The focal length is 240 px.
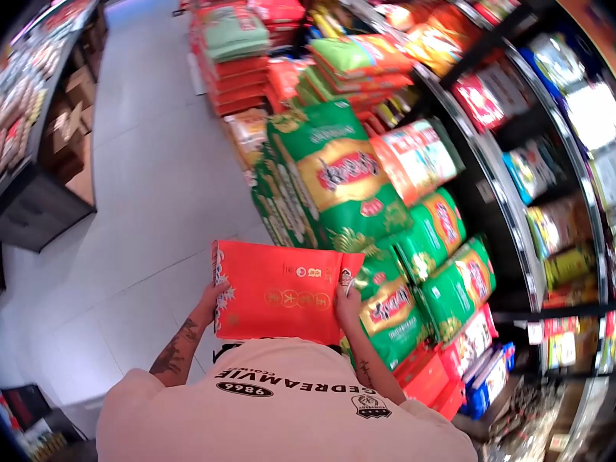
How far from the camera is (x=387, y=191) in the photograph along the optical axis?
827 millimetres

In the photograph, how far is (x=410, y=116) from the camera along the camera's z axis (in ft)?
3.878

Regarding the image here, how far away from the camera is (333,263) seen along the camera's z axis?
55.9 centimetres

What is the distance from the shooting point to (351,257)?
58.4 centimetres

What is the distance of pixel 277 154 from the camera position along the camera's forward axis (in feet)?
3.046

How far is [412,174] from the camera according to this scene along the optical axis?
3.353 feet

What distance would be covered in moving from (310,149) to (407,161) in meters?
0.513

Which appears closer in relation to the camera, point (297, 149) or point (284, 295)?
point (284, 295)

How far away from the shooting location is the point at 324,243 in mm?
840

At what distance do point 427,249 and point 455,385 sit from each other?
799 millimetres

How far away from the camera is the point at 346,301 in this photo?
54.3 centimetres

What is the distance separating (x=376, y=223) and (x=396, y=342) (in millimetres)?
650

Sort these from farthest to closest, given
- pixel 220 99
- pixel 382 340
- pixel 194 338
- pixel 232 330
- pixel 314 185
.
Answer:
pixel 220 99, pixel 382 340, pixel 314 185, pixel 232 330, pixel 194 338

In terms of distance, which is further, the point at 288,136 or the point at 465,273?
the point at 465,273

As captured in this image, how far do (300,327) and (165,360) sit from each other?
32.4 centimetres

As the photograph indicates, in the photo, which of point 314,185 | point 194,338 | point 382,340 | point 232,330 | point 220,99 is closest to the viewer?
point 194,338

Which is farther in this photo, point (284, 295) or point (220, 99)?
point (220, 99)

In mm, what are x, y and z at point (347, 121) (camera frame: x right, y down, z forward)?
(156, -442, 872)

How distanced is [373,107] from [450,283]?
110.1 cm

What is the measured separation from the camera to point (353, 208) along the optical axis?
2.619 feet

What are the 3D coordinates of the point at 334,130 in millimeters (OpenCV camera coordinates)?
(97, -378, 827)

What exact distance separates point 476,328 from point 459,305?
0.253m

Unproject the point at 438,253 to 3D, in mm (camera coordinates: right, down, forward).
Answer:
(709, 123, 1141)
